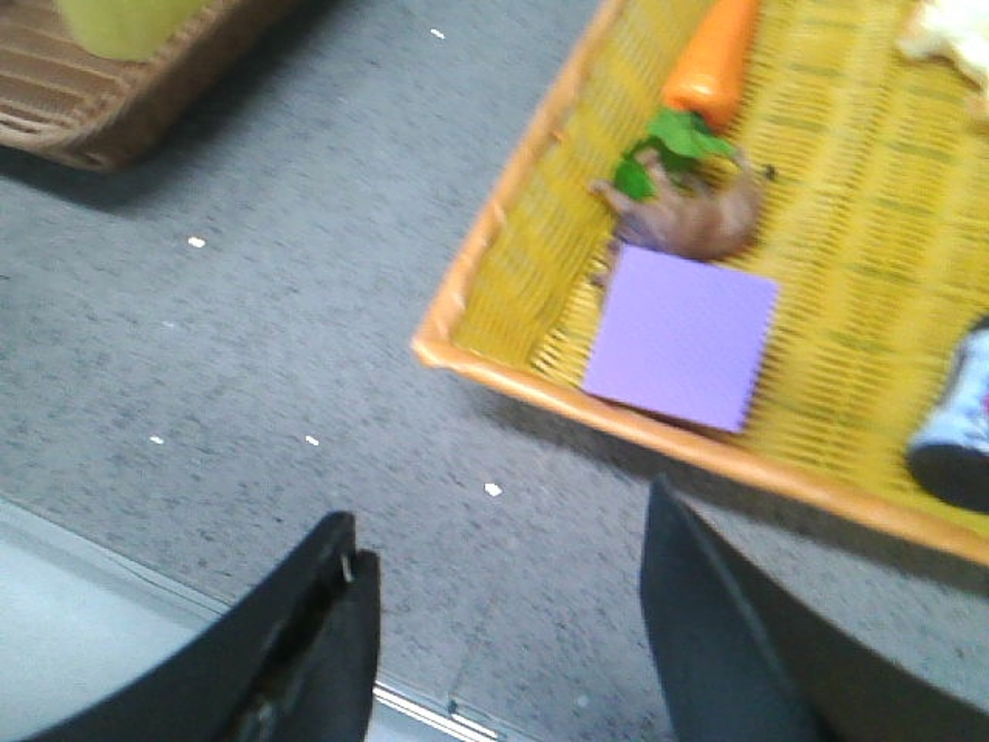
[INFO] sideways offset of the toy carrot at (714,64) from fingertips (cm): 11.6 to the right
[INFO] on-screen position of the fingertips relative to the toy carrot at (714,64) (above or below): below
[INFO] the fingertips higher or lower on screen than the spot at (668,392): lower
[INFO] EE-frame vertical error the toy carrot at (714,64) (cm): 7.2 up
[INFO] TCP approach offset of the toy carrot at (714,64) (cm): 34.4
